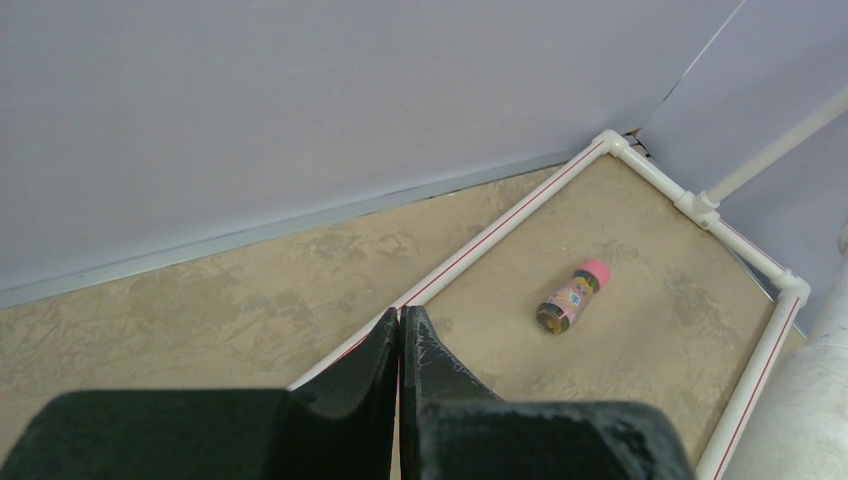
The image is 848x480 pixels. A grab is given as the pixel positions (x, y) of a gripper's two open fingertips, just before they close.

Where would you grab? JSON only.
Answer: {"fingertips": [[553, 281], [588, 312]]}

